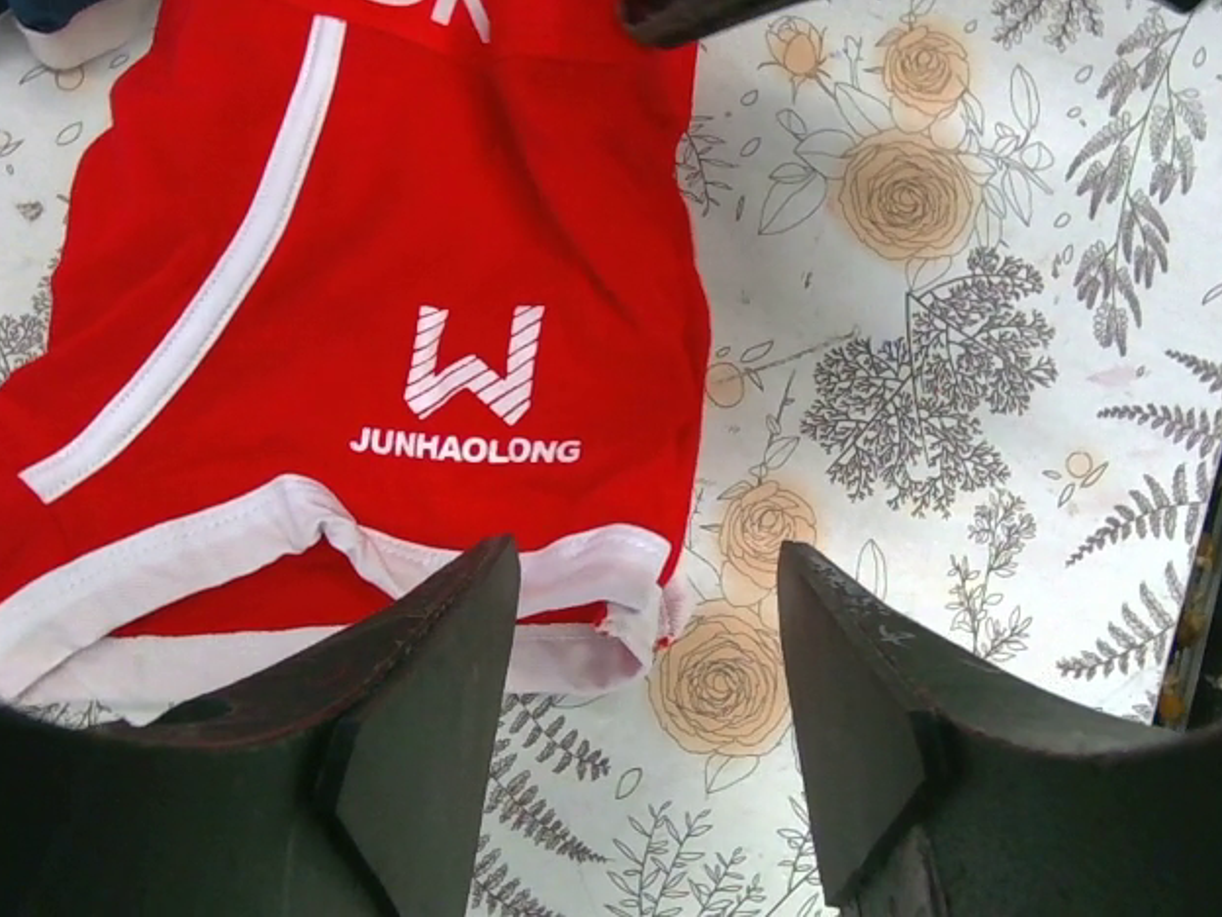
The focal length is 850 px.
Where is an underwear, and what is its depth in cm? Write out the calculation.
Position in the image: (367, 373)
Opposite edges: (47, 349), (707, 349)
Apparent size = 707 − 47 = 660 px
Physical size ≈ 15.9 cm
Depth = focal length × physical size / apparent size = 850 × 15.9 / 660 = 20.5 cm
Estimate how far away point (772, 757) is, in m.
0.22
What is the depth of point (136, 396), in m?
0.20
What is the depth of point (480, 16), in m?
0.23
